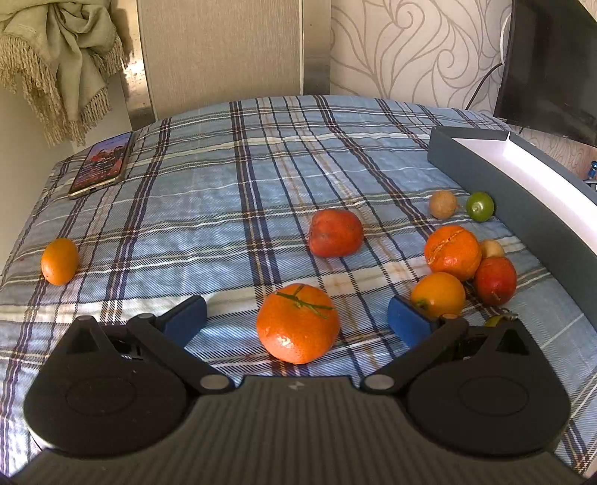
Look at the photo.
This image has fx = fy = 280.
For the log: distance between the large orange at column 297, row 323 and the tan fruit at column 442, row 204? ~158 mm
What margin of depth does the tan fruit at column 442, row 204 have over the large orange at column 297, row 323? ~87 mm
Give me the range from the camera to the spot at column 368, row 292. ~161 mm
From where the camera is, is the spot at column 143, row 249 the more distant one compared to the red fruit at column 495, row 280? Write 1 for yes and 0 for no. 1
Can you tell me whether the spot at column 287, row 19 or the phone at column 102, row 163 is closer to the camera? the phone at column 102, row 163
